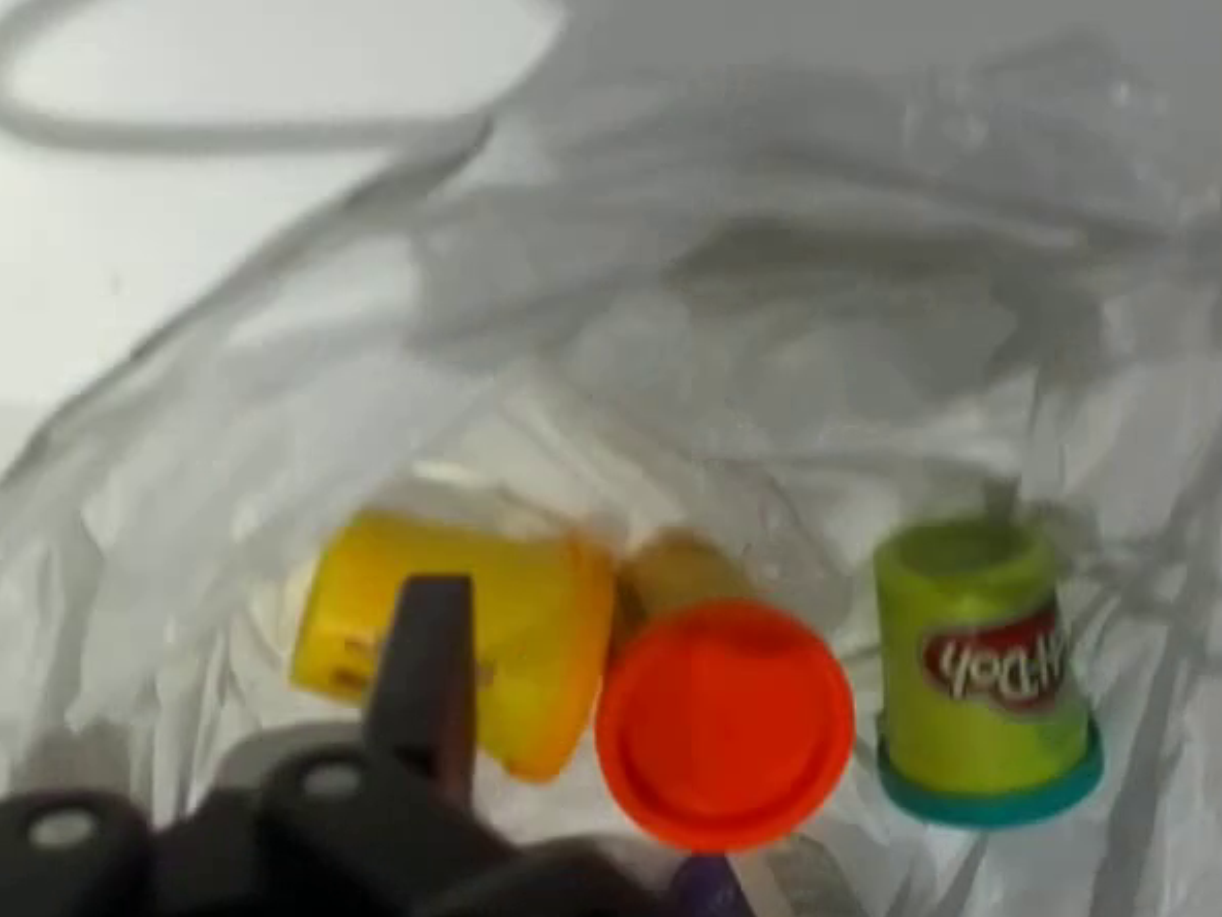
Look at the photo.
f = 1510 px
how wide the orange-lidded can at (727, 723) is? For the orange-lidded can at (727, 723), the width is 5.1 cm.
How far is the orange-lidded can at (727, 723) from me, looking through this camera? The depth of the orange-lidded can at (727, 723) is 29.3 cm.
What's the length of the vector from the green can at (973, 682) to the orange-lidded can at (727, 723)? The orange-lidded can at (727, 723) lies at a distance from the green can at (973, 682) of about 6.0 cm.
